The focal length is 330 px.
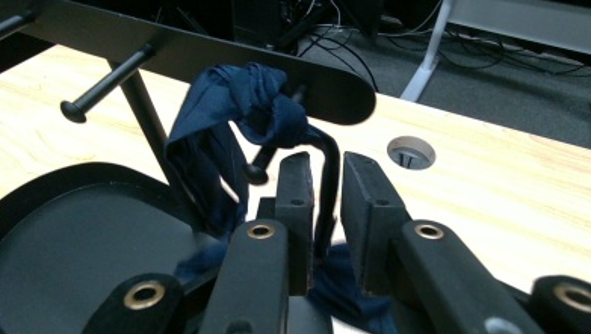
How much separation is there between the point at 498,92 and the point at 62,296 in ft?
5.556

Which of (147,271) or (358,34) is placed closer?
(147,271)

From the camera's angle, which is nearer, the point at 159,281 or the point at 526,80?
the point at 159,281

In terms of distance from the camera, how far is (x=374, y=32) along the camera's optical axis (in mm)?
1602

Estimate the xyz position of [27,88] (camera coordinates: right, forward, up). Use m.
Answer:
(-0.355, 0.437, 0.104)

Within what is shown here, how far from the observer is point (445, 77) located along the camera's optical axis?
1.551 meters

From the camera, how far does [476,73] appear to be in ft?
5.155

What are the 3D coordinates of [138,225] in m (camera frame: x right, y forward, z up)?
(-0.138, 0.288, -0.052)

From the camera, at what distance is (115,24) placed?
0.429 ft

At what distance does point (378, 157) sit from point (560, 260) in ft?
0.564

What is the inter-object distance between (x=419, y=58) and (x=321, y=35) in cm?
54.4

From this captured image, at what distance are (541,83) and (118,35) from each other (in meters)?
1.865

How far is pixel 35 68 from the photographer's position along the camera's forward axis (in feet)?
1.539

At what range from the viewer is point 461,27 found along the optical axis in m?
1.742

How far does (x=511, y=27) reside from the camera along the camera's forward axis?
4.301 ft

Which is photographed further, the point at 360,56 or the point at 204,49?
the point at 360,56

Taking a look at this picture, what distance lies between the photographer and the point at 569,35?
124.2 cm
